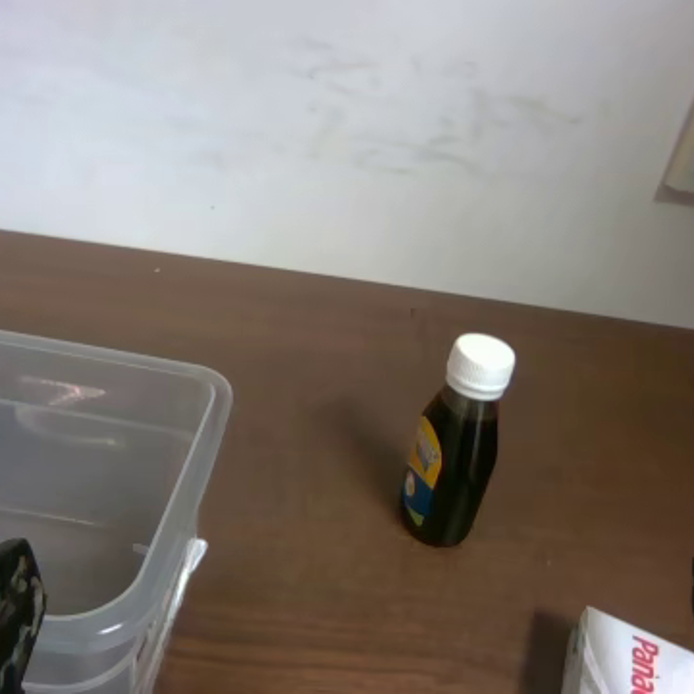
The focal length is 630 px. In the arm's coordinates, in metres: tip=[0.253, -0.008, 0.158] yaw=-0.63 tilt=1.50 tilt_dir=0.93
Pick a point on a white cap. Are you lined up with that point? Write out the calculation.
White cap: pixel (480, 367)
Going straight down, the gripper lands: below the image
Offset right in the image: about 0.073 m
Offset up in the image: about 0.185 m
Image right, in the arm's axes = (cos(yaw), sin(yaw)) = (cos(-0.63), sin(-0.63)) = (0.808, -0.589)
Image up, in the arm's axes = (-sin(yaw), cos(yaw)) = (0.589, 0.808)
Move = offset right * image right + offset up * image up = 0.073 * (0.808, -0.589) + 0.185 * (0.589, 0.808) = (0.168, 0.106) m
Target = tip + move = (0.253, -0.008) + (0.168, 0.106) = (0.421, 0.098) m
Distance to move = sqrt(0.168^2 + 0.106^2) = 0.199 m
Lined up (within 0.02 m)? 0.199 >= 0.02, so no
